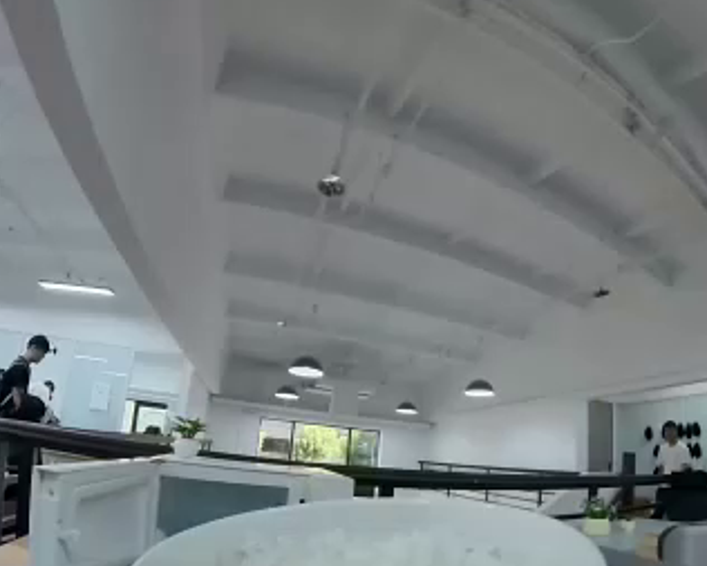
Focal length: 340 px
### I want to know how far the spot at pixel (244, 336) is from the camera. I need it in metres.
5.900 m.

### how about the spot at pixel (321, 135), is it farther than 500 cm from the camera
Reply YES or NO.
NO.

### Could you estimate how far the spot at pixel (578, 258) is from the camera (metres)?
4.168 m.

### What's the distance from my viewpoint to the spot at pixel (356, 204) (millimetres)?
3980 mm.

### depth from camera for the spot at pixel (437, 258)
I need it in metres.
4.628 m.

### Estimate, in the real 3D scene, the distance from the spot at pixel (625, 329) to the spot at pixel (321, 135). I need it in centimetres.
532.5 cm.

